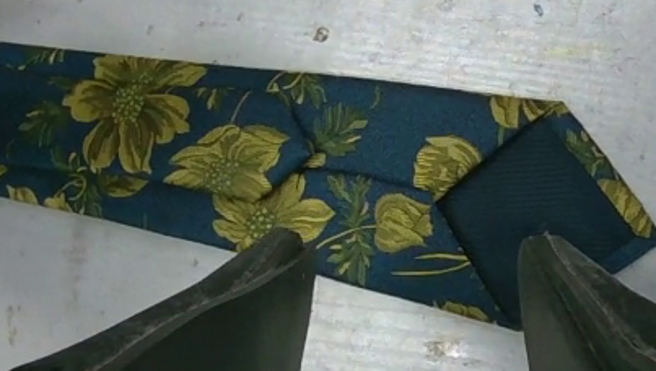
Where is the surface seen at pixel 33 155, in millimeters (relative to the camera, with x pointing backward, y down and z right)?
(-262, -11, -101)

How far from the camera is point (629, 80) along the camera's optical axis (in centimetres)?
20.1

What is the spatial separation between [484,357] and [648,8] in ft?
0.386

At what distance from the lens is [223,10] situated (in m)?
0.248

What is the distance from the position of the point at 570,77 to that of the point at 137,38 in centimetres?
15.2

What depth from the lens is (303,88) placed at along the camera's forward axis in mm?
231

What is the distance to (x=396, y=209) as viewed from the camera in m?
0.220

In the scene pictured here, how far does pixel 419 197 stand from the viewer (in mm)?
218

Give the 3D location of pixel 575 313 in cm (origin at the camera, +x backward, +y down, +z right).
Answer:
(-9.7, 1.8, 3.5)

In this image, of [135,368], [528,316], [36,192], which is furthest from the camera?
[36,192]

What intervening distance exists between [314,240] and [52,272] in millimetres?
105

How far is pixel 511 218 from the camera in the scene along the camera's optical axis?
20.9 cm

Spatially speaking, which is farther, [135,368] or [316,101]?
[316,101]

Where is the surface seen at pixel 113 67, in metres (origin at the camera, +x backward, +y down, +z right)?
(-0.257, -0.042, -0.074)

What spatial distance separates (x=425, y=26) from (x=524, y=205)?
6.5 cm

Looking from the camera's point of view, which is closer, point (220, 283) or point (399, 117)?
point (220, 283)

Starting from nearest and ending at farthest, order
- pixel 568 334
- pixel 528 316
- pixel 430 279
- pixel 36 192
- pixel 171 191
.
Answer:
1. pixel 568 334
2. pixel 528 316
3. pixel 430 279
4. pixel 171 191
5. pixel 36 192

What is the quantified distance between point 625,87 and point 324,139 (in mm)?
94

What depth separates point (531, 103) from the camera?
8.27 inches

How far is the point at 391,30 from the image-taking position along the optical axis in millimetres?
227

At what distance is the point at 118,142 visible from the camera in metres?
0.249

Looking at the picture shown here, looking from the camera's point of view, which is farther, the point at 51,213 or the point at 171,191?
the point at 51,213

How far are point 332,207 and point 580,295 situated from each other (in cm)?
13.3
